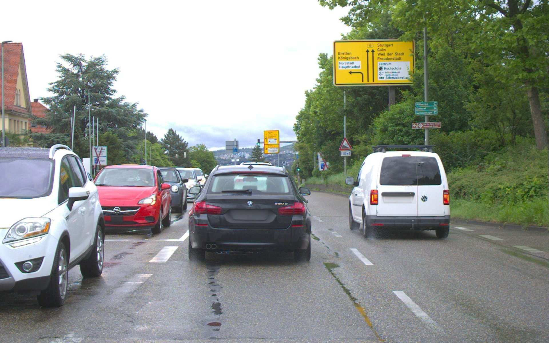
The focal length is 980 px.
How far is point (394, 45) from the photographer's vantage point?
43.2m

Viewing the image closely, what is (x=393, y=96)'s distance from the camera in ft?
148

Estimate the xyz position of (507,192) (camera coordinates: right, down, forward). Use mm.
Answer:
(6091, 638, 25368)

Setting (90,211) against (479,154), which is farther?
(479,154)

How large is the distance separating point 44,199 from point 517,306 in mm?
5204

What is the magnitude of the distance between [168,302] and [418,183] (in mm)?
9456

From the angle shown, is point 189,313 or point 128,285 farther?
point 128,285

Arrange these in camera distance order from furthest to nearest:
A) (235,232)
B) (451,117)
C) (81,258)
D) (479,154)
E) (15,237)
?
(451,117) > (479,154) > (235,232) > (81,258) > (15,237)

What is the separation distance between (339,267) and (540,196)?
1220cm

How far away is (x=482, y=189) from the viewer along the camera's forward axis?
2718 centimetres

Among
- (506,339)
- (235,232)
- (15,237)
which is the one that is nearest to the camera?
(506,339)

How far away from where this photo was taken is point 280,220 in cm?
1362

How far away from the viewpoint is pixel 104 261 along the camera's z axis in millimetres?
12610

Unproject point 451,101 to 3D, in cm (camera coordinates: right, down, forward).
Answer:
(695, -258, 3797)

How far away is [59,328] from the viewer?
29.3 feet

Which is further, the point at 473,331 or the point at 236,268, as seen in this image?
the point at 236,268

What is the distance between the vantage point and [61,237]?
9.86m

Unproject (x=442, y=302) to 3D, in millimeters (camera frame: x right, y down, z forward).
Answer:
(1854, 1457, 10688)

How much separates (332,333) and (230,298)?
2.52 meters

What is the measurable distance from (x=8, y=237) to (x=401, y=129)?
100ft

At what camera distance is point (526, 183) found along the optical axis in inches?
989

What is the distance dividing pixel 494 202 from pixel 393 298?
15.5 meters

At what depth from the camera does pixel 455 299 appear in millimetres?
10941
